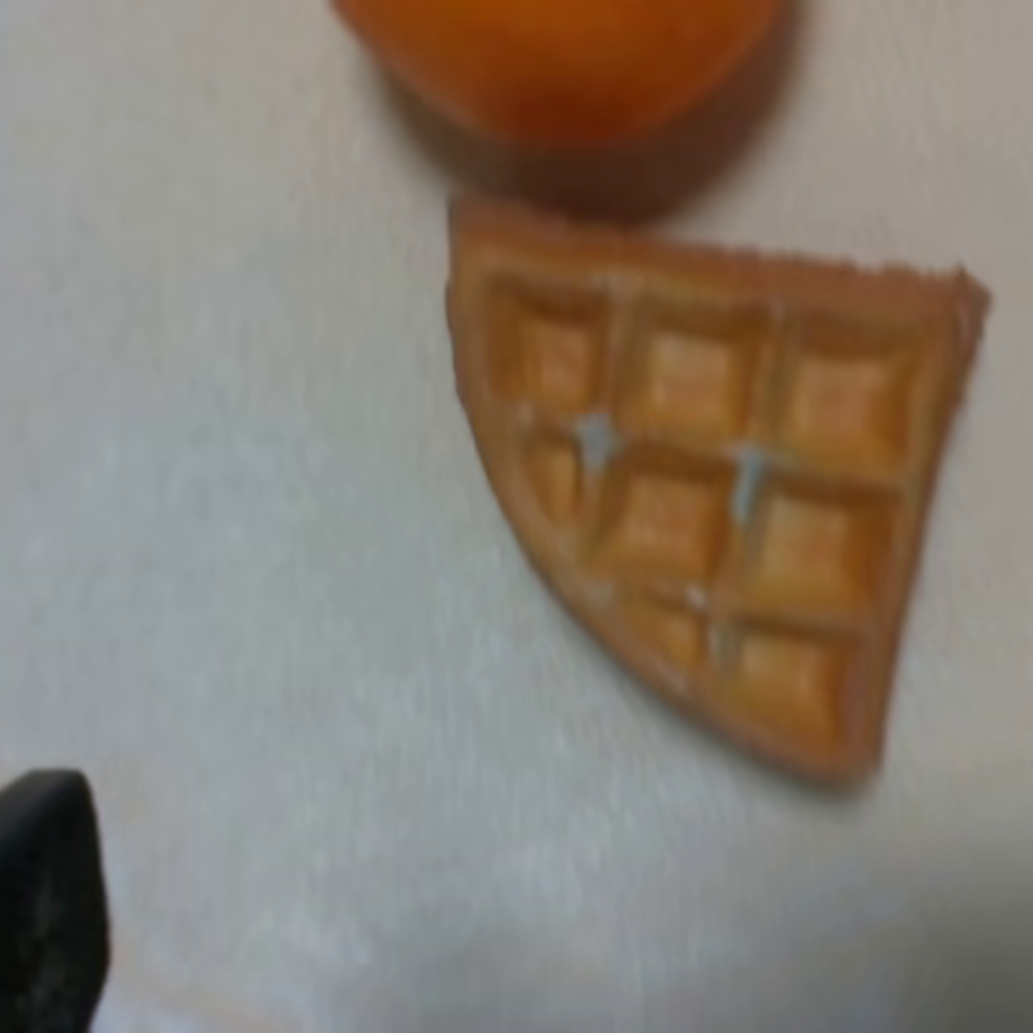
**Question:** Tap the waffle on its side farthest from the orange at (560, 44). Does it scoot left or right as the camera sees it?
**Answer:** left

**Question:** If this photo were flipped horizontally, which side of the orange at (560, 44) would the waffle appear on, left or right?
**Answer:** left

